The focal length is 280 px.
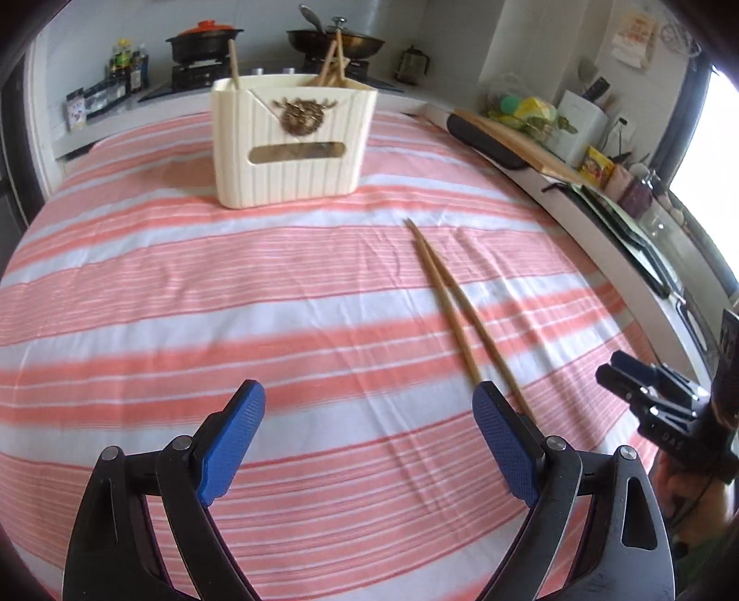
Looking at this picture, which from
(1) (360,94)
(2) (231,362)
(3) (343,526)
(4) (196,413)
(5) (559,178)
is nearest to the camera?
(3) (343,526)

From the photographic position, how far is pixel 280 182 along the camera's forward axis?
10.15 inches

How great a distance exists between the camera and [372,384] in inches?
6.92

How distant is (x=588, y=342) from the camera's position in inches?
9.71

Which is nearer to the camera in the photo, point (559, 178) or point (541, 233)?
point (541, 233)

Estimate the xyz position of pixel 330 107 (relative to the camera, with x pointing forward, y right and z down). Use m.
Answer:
(0.212, -0.034, -0.181)

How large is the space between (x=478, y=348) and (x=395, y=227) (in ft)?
0.488

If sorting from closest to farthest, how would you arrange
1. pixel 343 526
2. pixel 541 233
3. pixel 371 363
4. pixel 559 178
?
1. pixel 343 526
2. pixel 371 363
3. pixel 541 233
4. pixel 559 178

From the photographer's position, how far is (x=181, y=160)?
0.309 meters

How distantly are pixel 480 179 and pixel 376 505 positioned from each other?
0.501 metres

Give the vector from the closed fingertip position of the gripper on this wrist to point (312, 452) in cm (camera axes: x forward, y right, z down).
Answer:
(1.1, -3.0, 4.6)

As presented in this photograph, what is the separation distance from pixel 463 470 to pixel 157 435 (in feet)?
0.615

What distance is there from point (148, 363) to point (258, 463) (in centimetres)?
10.1

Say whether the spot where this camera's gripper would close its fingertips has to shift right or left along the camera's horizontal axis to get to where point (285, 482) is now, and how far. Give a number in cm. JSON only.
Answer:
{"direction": "left", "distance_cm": 4.3}

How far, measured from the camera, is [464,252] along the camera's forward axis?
289 millimetres

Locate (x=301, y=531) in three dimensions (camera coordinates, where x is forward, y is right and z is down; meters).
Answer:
(0.112, -0.034, 0.118)

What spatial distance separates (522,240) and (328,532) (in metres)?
0.381

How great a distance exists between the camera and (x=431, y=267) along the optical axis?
0.838 feet

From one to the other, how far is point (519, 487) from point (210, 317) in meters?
0.200

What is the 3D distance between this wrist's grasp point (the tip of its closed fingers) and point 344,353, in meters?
0.057

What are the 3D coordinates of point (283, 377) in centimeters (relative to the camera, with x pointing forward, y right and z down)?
(16.7, -5.1, 4.3)

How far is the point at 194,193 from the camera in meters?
0.264

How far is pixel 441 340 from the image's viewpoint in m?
0.210

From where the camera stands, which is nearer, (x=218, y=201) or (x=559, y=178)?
(x=218, y=201)

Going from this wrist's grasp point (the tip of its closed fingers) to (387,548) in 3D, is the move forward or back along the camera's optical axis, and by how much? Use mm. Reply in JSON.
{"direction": "back", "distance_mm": 19}

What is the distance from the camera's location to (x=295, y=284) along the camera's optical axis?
21.3 centimetres

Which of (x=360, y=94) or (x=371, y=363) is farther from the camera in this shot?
(x=360, y=94)
